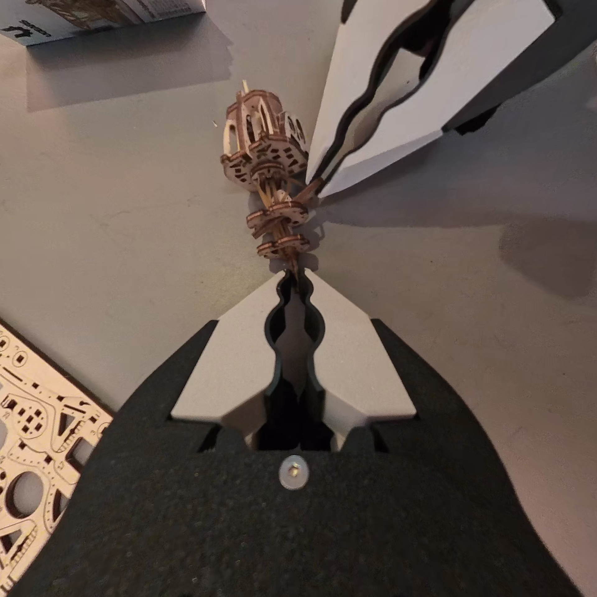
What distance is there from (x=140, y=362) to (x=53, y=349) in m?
0.057

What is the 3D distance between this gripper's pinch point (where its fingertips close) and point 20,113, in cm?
26.8

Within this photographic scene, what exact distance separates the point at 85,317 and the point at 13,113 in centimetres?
19.6

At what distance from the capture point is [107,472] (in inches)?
2.08

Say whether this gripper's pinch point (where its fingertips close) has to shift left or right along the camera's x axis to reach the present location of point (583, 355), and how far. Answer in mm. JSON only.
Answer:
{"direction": "right", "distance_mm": 150}

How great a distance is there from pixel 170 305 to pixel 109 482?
116mm

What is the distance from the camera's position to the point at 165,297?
6.16 inches

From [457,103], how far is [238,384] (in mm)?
136

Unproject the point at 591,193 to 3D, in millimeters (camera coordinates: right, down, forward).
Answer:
(180, -64, 154)

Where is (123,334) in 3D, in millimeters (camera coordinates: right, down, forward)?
(-107, 22, 153)

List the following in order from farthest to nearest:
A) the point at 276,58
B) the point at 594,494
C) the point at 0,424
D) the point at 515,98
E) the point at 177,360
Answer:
the point at 276,58
the point at 515,98
the point at 0,424
the point at 594,494
the point at 177,360

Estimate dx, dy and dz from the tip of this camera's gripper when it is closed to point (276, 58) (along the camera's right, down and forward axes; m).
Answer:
(-0.018, -0.177, 0.047)

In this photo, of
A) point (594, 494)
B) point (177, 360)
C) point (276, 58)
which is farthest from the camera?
point (276, 58)

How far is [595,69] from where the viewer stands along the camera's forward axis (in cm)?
17.6

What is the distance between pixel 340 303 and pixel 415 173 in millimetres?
120

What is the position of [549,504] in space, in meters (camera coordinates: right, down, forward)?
(0.118, 0.096, 0.117)

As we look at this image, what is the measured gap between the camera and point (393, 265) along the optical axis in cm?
15.2

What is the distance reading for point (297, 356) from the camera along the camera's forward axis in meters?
0.142

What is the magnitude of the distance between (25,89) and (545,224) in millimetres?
404

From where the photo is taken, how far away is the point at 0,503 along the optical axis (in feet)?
0.426

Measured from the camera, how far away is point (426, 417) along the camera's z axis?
0.064m

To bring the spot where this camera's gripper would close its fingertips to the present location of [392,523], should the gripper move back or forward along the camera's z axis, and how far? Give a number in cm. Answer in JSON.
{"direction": "back", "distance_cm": 10.9}

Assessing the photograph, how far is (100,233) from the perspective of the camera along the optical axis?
17.1cm

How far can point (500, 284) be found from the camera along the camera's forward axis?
0.144 metres

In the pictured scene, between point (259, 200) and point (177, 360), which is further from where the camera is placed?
point (259, 200)

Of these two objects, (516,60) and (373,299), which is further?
(373,299)
